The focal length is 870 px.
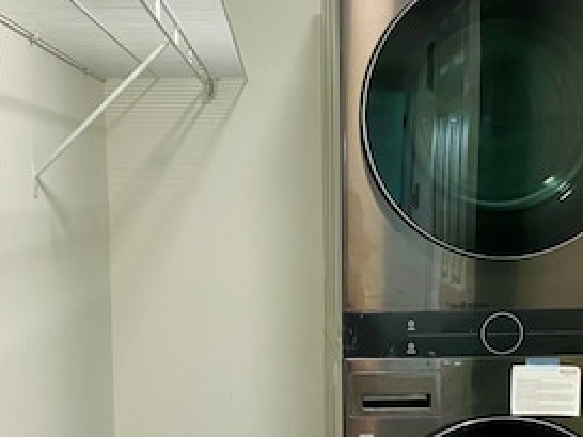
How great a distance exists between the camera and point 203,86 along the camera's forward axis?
2633 millimetres

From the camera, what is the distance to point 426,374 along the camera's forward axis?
73.5 inches

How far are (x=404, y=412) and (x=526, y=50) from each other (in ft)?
2.71

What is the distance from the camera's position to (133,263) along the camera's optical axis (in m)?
2.67

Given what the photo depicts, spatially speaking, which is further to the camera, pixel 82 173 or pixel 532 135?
pixel 82 173

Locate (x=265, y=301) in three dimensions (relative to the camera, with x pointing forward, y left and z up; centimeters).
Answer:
(267, 8, -26)

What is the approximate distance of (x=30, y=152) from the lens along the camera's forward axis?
72.7 inches

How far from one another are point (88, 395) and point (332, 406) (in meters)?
0.65

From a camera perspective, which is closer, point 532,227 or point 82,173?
point 532,227

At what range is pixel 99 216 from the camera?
8.30 feet

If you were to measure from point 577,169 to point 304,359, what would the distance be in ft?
3.67

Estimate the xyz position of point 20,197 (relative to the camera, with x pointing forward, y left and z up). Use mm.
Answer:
(1762, 528, 38)

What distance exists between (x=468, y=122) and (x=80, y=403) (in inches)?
46.8

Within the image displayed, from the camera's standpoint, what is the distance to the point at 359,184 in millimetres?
1869

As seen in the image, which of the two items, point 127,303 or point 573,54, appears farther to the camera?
point 127,303

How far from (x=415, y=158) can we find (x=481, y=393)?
0.53 m

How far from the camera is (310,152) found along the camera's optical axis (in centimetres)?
267

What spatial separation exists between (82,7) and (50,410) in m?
0.90

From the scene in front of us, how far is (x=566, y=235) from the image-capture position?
1863 millimetres

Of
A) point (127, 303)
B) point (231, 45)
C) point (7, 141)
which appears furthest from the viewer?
point (127, 303)

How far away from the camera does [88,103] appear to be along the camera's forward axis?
2481 millimetres

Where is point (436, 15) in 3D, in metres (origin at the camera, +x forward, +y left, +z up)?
(1.87, -0.31, 0.42)

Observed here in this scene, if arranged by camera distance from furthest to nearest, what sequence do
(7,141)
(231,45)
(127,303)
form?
1. (127,303)
2. (231,45)
3. (7,141)
